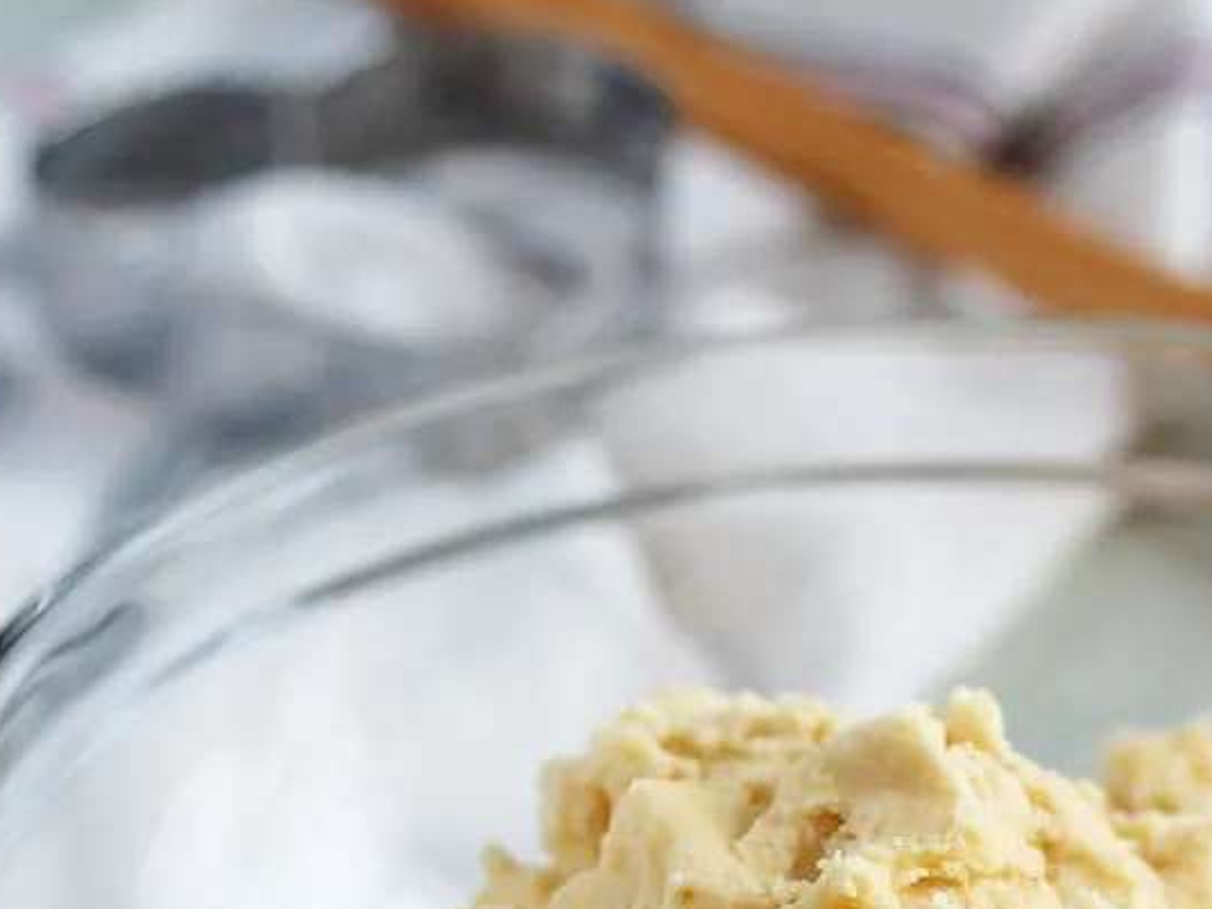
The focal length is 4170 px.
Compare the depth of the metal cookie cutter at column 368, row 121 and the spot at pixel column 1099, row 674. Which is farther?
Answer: metal cookie cutter at column 368, row 121
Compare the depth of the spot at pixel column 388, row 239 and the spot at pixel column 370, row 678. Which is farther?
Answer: spot at pixel column 388, row 239
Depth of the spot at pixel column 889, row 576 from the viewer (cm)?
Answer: 50
